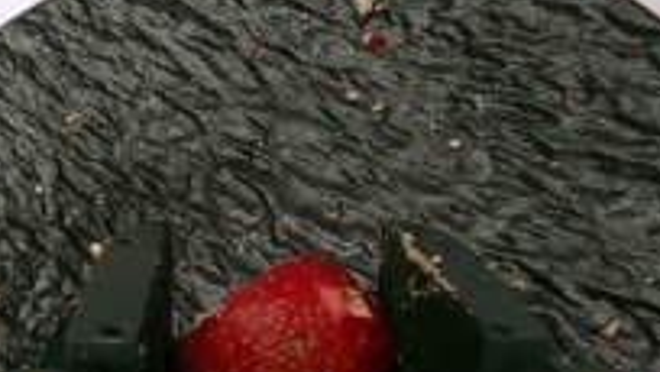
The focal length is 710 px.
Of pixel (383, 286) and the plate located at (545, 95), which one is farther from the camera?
the plate located at (545, 95)

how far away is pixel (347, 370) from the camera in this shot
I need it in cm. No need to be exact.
9 centimetres

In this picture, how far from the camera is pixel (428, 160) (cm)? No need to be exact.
13 centimetres

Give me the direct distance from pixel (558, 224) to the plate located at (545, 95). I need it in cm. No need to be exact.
2 centimetres

